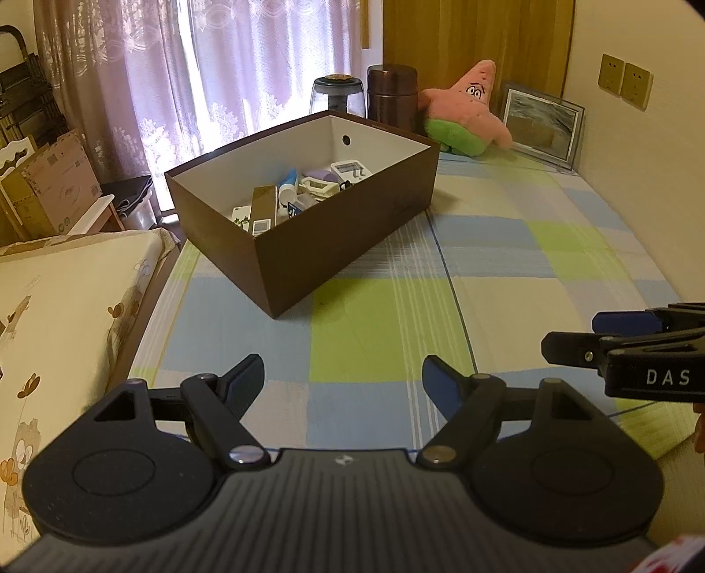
If you measured straight from the long tan carton at (263, 210) to the brown box at (335, 247) with a ruler, what would you get? Measure in mm. A rough figure will do. Use a full sentence. -> The long tan carton at (263, 210) and the brown box at (335, 247) are 116 mm apart.
How far is it from the spot at (410, 320) over to the spot at (603, 128)? Measure in mm. A rough figure will do. Use a full sentence. -> A string stretched from the spot at (410, 320) to the spot at (603, 128) would measure 673 mm.
Tell me the distance from the viewpoint to the long tan carton at (263, 210). Measure in mm. A rough figure will do. Use a full sentence. -> From the lens, the long tan carton at (263, 210) is about 421 mm away.
Find the distance between the brown box at (335, 247) and the camera. Measure in mm. A rough figure will do. Use a full sentence. -> The brown box at (335, 247) lies at roughly 387 mm from the camera.
Depth reading at the spot at (410, 320)? Measure in mm. A rough figure will do. Use a full sentence. -> The spot at (410, 320) is at a depth of 368 mm.
